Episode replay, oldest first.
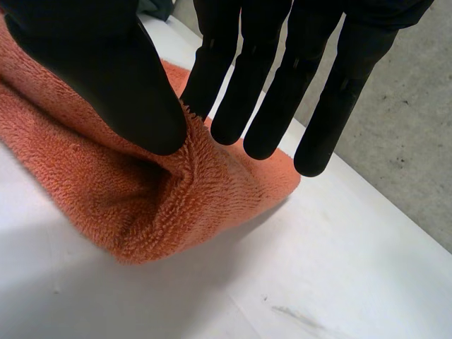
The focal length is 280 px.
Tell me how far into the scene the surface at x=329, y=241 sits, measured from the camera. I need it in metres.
0.269 m, roughly.

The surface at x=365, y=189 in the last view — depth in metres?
Somewhere near 0.520 m.

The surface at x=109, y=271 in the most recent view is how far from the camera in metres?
Maybe 0.149 m.

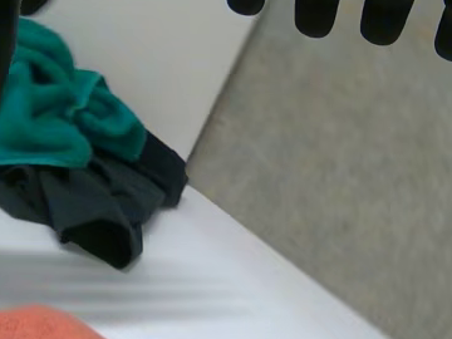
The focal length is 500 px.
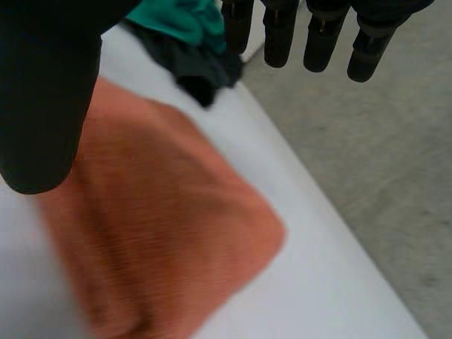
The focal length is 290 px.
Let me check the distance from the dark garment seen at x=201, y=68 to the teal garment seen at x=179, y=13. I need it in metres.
Close to 0.119 m.

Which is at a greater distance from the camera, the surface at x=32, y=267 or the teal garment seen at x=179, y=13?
The teal garment seen at x=179, y=13 is the farther one.

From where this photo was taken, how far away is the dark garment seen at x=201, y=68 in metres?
It's about 0.485 m away.

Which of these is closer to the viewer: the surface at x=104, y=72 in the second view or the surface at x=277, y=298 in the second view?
The surface at x=277, y=298 in the second view is closer to the camera.

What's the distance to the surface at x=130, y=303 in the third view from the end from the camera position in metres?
Its depth is about 0.144 m.

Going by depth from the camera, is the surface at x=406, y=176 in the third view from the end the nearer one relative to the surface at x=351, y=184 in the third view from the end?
no

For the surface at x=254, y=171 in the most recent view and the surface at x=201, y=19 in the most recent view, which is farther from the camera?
It's the surface at x=201, y=19 in the most recent view.

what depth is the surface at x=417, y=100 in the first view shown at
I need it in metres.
Estimated at 0.538 m.

